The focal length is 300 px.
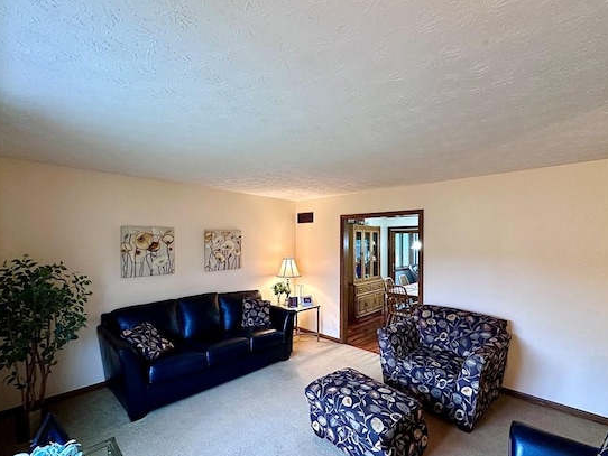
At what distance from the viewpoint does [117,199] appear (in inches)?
132

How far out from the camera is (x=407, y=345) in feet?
10.3

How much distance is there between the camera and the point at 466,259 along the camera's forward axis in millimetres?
3543

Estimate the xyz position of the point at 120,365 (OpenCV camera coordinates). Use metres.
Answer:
(-1.64, 1.24, 2.59)

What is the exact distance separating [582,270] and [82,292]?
196 inches

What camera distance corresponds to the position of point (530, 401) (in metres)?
3.03

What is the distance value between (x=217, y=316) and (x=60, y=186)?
7.34 ft

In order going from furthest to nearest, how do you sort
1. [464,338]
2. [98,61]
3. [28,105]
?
[464,338]
[28,105]
[98,61]

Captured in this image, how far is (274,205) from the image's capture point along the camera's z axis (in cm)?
508

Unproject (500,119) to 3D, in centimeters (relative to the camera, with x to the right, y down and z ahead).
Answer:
(124, -68, 191)

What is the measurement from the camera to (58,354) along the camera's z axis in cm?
292

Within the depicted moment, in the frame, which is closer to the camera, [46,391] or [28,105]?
[28,105]

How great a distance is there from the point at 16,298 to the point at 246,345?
82.8 inches

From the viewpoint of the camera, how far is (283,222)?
5.22 meters

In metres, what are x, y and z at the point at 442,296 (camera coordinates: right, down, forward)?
(1.74, 0.87, 3.72)

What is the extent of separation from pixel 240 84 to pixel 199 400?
2942 millimetres

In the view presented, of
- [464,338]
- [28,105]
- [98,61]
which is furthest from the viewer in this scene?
[464,338]

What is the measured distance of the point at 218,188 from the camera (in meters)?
4.25

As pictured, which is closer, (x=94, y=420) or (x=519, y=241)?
(x=94, y=420)

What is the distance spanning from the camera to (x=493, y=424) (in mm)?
2611

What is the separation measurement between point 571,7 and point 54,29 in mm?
1775

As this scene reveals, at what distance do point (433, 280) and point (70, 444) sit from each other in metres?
3.71

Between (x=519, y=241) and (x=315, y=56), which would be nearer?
(x=315, y=56)
